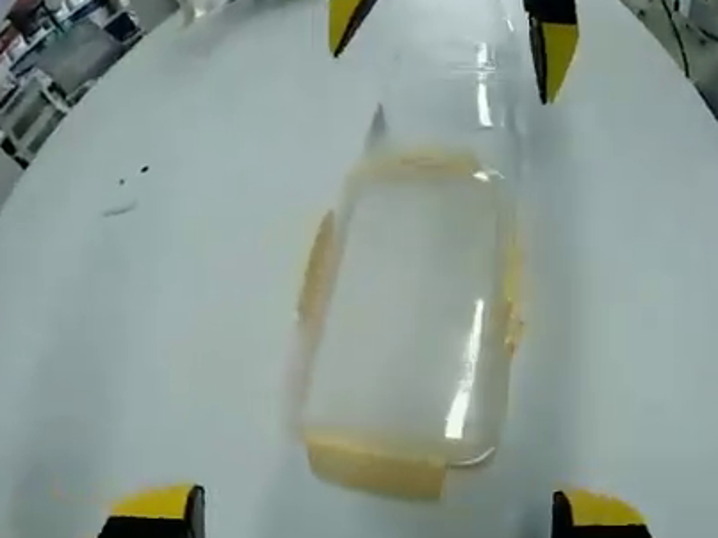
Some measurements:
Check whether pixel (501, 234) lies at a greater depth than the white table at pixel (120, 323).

no

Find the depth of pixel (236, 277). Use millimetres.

242 mm

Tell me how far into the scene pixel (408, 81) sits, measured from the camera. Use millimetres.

319 mm

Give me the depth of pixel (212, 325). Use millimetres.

227 mm

